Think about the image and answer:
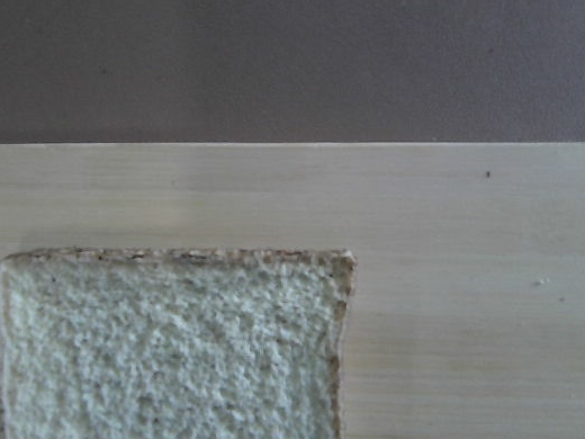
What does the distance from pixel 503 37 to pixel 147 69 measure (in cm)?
12.5

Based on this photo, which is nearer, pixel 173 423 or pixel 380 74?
pixel 173 423

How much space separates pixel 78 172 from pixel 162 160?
29 mm

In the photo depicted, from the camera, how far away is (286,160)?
17.0 cm

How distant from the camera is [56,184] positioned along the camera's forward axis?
173 mm

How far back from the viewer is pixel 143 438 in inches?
6.22

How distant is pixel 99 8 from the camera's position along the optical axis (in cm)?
18.7

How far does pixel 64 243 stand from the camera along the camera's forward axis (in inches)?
6.75

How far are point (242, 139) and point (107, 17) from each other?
0.222ft

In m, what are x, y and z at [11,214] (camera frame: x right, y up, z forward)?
(-0.095, 0.002, 0.173)

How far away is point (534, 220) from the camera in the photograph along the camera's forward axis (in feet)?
0.544

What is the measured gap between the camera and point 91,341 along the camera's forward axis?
0.158 m

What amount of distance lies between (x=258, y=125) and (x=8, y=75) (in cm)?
9.6

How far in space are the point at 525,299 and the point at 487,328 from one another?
15mm

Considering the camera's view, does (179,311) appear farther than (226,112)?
No

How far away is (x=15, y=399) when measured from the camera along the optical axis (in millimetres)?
159

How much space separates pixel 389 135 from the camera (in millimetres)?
182

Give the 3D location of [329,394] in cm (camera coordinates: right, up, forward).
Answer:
(1.1, -5.1, 15.4)

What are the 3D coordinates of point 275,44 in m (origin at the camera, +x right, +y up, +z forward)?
(-0.006, 0.062, 0.184)

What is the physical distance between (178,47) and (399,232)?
0.334 ft
